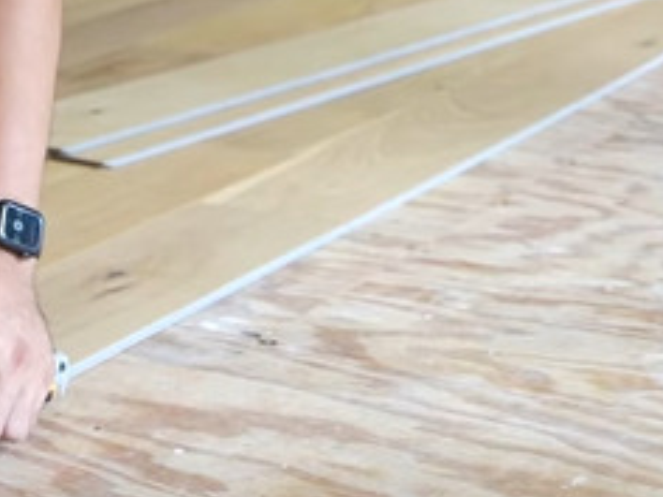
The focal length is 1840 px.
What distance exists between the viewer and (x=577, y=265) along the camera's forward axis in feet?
5.34

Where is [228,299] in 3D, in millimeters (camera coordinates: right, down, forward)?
(-86, 42, 1541)

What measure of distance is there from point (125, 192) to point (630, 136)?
0.57 m

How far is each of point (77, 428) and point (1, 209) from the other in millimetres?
163

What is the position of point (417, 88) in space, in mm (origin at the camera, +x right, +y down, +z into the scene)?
(103, -195, 2256)

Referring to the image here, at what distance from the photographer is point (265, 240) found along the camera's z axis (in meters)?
1.68

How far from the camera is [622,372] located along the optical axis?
1.39 m

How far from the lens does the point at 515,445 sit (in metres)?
1.26

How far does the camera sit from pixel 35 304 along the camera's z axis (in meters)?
1.29

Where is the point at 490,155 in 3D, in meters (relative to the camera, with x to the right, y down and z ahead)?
(0.17, -0.10, 1.96)

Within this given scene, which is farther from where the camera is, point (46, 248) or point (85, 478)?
point (46, 248)

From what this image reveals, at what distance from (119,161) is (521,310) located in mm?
575

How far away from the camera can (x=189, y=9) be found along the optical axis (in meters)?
2.75

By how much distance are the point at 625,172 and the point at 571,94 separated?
0.34 m

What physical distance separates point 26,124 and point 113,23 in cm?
135

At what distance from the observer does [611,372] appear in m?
1.39

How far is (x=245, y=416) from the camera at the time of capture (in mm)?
1297

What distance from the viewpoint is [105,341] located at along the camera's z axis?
56.1 inches

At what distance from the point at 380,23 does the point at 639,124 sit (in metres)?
0.63
